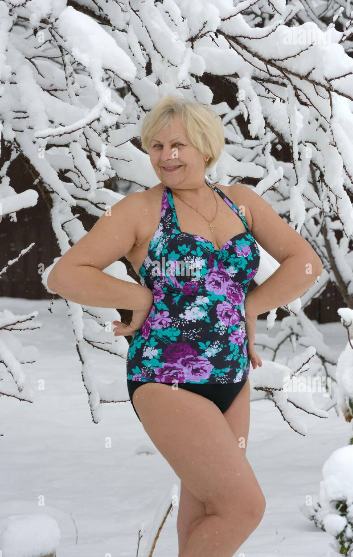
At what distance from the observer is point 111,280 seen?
6.89 feet

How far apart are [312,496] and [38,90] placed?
2522mm

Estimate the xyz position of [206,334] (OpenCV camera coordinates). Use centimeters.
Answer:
(9, 17, 210)

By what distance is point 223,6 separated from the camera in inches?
105

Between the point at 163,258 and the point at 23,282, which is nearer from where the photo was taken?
the point at 163,258

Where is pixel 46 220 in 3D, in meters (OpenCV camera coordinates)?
(-1.92, -0.86, 10.46)

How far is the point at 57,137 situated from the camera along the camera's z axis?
330 centimetres

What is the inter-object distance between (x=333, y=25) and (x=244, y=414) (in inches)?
63.4

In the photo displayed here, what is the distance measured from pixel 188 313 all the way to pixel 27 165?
1803 mm

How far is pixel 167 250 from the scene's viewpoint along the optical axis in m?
2.10

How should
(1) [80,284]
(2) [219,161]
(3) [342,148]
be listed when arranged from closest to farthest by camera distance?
(1) [80,284] → (3) [342,148] → (2) [219,161]

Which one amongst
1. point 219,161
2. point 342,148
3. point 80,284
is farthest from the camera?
point 219,161

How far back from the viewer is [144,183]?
133 inches

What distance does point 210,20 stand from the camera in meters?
2.62

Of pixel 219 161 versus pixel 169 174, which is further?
pixel 219 161

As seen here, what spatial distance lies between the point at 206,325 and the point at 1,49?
1189 millimetres

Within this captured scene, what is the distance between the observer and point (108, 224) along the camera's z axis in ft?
6.96

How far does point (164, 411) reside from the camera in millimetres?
2017

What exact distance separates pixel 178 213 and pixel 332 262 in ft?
11.0

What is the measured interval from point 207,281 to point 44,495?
2681mm

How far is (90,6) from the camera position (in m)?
3.59

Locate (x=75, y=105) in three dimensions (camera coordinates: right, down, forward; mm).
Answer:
(-440, -756, 3110)

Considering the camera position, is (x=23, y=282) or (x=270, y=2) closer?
(x=270, y=2)
